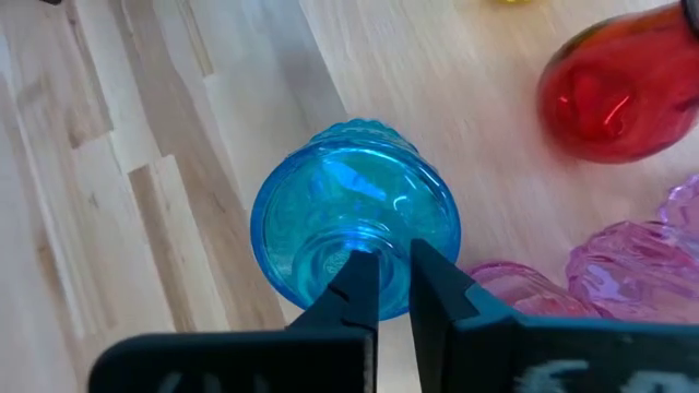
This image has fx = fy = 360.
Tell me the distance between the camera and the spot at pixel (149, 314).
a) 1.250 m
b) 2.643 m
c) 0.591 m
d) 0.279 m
d

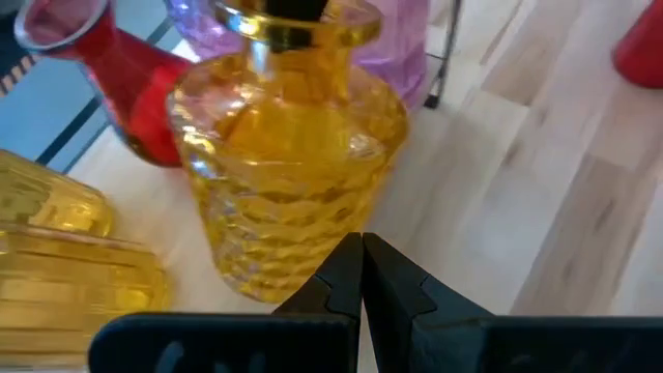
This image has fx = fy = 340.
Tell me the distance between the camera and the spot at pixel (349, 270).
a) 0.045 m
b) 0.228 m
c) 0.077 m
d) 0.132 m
c

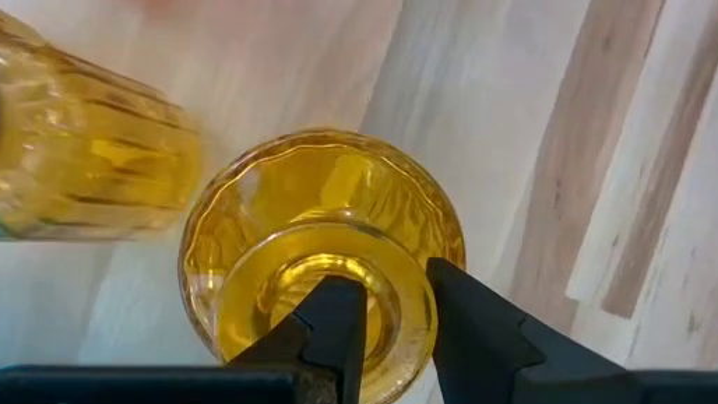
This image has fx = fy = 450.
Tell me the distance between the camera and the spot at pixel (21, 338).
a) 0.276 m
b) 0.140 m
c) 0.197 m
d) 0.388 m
c

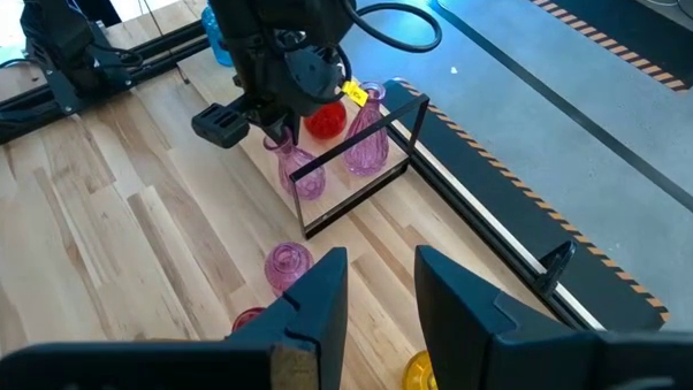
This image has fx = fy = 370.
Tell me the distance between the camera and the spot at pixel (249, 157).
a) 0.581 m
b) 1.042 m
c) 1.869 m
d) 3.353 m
a

